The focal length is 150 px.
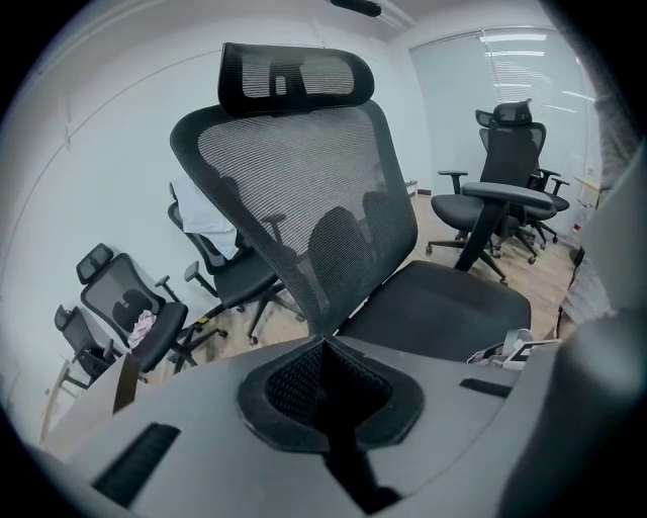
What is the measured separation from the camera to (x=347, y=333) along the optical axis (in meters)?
0.39

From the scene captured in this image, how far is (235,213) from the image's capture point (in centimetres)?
19.8

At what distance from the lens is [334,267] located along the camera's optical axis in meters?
0.30

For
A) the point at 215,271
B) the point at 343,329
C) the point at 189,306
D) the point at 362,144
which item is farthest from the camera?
the point at 189,306

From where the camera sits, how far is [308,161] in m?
0.25

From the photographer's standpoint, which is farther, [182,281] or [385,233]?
[182,281]

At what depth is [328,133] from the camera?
0.27m

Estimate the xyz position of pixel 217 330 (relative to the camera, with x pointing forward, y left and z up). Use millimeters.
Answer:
(999, 821, -526)

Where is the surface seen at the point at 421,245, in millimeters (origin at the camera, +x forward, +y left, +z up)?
(1203, -852, 153)

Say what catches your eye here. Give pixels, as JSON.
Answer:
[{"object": "mesh backrest", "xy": [303, 183]}]

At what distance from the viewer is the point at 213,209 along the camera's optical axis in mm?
822

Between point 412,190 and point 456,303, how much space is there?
172.7 centimetres

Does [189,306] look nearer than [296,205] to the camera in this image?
No

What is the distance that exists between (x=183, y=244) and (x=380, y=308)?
1.30 meters

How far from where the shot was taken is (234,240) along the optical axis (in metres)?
0.95

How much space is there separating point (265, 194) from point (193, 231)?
0.91 m

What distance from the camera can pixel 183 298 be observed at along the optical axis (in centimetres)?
101.9

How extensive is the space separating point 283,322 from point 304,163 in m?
1.01
